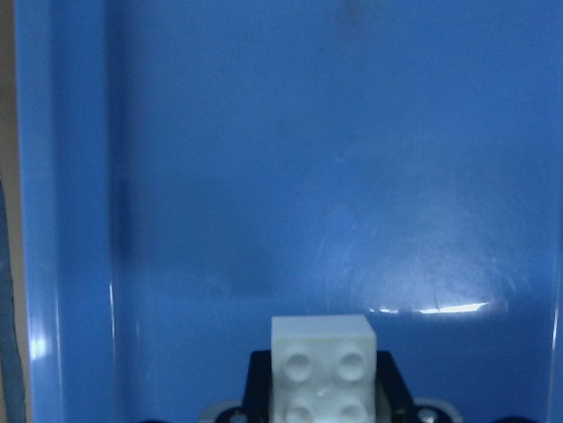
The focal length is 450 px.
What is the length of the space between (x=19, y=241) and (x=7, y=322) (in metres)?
0.041

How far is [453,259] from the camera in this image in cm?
22.2

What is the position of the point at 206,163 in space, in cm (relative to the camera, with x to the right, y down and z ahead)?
(-3.5, -2.3, 21.4)

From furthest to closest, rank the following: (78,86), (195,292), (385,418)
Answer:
(195,292) → (78,86) → (385,418)

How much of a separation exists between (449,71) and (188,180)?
135 mm

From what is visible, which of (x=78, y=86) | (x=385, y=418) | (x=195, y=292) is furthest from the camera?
(x=195, y=292)

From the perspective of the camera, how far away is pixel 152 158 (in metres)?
0.213

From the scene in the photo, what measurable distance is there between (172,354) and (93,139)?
109 millimetres

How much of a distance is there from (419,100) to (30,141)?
17.1 cm

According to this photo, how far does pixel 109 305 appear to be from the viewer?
0.217 meters

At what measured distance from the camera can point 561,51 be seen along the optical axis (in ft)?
0.698

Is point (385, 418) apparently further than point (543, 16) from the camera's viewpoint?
No

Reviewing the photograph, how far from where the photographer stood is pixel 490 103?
8.45 inches

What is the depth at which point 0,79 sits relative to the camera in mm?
209

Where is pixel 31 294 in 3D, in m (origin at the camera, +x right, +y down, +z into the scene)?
(-0.103, 0.034, 0.187)

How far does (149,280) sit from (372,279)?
0.109 m

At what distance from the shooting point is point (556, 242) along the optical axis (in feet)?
0.726

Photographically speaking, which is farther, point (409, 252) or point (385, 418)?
point (409, 252)

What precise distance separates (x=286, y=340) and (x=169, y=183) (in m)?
0.108

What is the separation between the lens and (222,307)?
0.221m

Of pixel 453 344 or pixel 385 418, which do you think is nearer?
pixel 385 418

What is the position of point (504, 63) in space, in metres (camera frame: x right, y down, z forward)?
(0.107, -0.071, 0.213)

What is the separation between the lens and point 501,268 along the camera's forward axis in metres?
0.223
